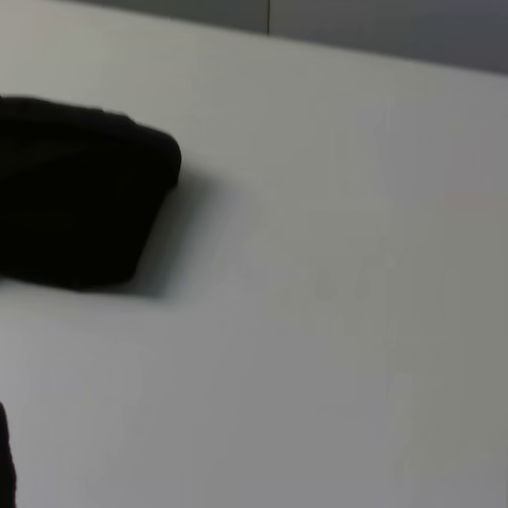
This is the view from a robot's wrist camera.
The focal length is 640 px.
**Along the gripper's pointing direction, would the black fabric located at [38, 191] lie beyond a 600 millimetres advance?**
no

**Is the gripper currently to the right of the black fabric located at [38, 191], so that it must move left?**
yes

